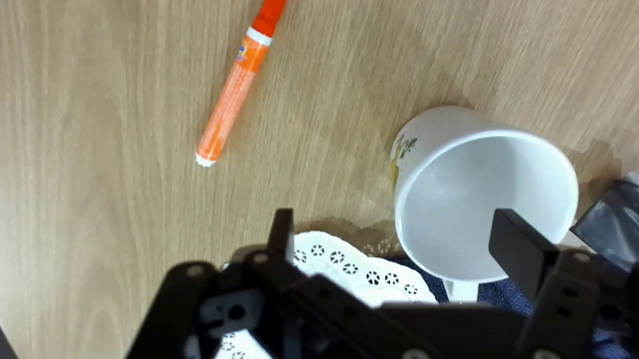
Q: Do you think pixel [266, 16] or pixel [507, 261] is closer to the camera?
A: Pixel [507, 261]
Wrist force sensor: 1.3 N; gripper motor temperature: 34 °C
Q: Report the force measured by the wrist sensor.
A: The wrist force sensor reads 1.3 N.
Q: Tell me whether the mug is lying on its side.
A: Yes, the mug is tipped over on its side.
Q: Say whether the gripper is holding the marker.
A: No, the marker is lying on the wooden surface away from the gripper.
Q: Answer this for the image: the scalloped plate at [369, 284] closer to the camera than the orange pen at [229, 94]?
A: No
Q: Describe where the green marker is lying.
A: The marker is orange, not green, and it lies on the wooden surface in the upper left part of the photo.
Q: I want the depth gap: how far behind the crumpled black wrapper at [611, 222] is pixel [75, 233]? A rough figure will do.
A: 48 mm
